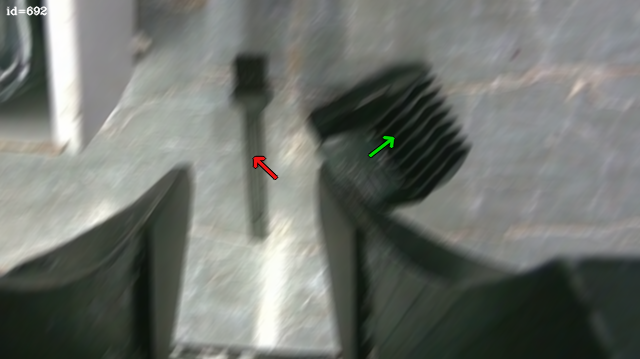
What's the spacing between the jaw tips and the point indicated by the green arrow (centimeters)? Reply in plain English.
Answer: Distance from the fingertips to the point indicated by the green arrow: 4.9 cm.
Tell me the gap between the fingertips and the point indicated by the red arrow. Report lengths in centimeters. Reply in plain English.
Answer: Distance from the fingertips to the point indicated by the red arrow: 2.6 cm.
